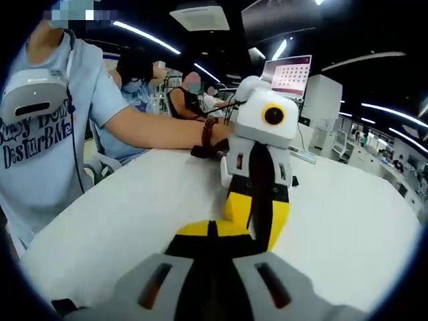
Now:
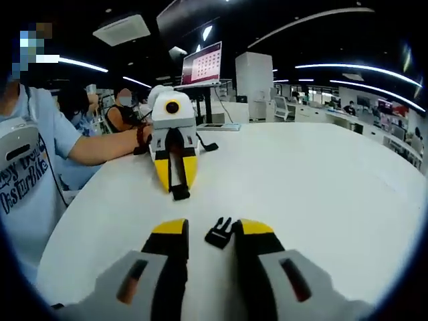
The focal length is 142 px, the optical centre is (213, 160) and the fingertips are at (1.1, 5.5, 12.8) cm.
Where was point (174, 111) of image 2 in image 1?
[275, 122]
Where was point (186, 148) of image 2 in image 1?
[277, 184]
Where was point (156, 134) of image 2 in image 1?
[236, 143]
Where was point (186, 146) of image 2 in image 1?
[277, 180]
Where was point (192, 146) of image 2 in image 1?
[285, 183]
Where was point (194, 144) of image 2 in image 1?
[287, 181]
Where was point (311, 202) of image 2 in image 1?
out of view
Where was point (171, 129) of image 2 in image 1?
[258, 144]
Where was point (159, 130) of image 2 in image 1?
[242, 139]
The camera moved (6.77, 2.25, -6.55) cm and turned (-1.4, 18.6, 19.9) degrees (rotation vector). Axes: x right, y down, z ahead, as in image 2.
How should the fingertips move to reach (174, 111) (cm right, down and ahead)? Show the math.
Same point in image 1: (275, 122)
Lens distortion: too large to triangulate
Estimated depth ≈ 22.9 cm
Right of the camera ≈ -6.7 cm
Down from the camera ≈ -8.5 cm
Offset = (right, down, depth) - fingertips = (-6.7, -8.5, 22.9) - (1.1, 5.5, 12.8) = (-7.8, -14.0, 10.1) cm
If I closed now, would that point be between the fingertips? no
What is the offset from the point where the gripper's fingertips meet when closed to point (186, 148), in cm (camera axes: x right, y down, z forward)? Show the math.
Same point in image 1: (277, 184)
Lens distortion: too large to triangulate
Estimated depth ≈ 22.1 cm
Right of the camera = (x - centre x) · depth / focal length = (186 - 213) · 22.1 / 142 = -4.2 cm
Down from the camera = (y - centre y) · depth / focal length = (148 - 160) · 22.1 / 142 = -1.9 cm
Offset = (right, down, depth) - fingertips = (-4.2, -1.9, 22.1) - (1.1, 5.5, 12.8) = (-5.3, -7.4, 9.3) cm
If I closed now, would that point be between the fingertips? no
